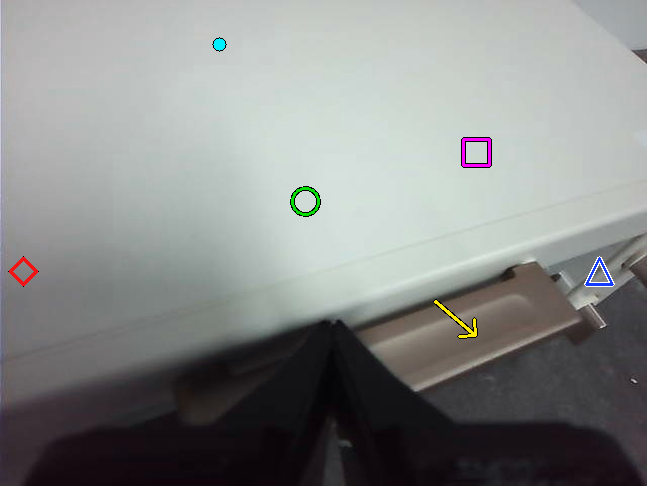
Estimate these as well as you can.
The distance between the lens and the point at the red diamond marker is one hundred twenty-three millimetres.
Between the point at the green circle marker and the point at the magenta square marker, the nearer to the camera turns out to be the point at the green circle marker.
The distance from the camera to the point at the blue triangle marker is two hundred forty millimetres.
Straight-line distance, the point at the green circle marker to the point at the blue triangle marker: one hundred seventy-five millimetres.
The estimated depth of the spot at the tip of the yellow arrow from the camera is one hundred forty-eight millimetres.
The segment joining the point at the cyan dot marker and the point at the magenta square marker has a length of one hundred sixteen millimetres.
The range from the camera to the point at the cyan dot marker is one hundred ninety-five millimetres.
